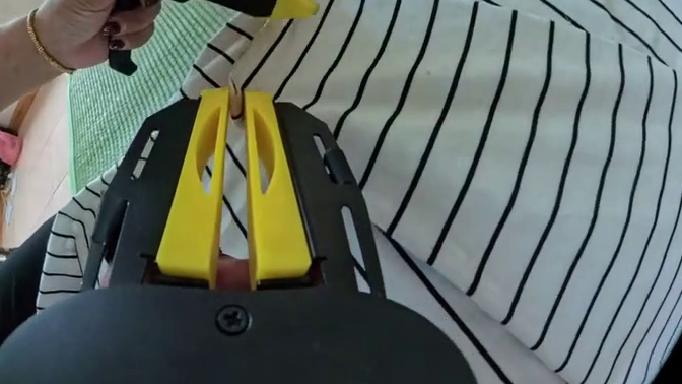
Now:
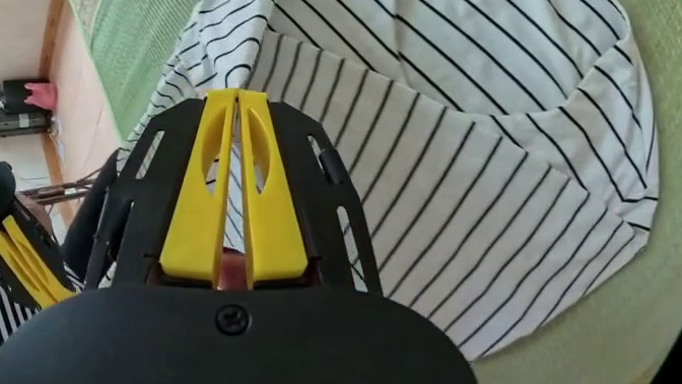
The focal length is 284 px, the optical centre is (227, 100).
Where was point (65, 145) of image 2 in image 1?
[14, 208]
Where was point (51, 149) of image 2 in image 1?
out of view
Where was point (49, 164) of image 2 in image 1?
out of view
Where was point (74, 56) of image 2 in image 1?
[51, 115]
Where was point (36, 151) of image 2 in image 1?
out of view
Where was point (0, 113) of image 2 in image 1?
out of view
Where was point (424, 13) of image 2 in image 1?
out of view
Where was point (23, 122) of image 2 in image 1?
out of view
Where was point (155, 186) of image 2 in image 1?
on the gripper
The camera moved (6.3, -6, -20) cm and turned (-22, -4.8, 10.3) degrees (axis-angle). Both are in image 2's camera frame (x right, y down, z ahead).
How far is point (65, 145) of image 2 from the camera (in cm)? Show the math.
Match in image 1: (14, 208)
Lens distortion: too large to triangulate
Estimated depth: about 302.0 cm
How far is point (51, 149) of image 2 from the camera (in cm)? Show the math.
Match in image 1: out of view, so can't triangulate
Estimated depth: about 343.1 cm
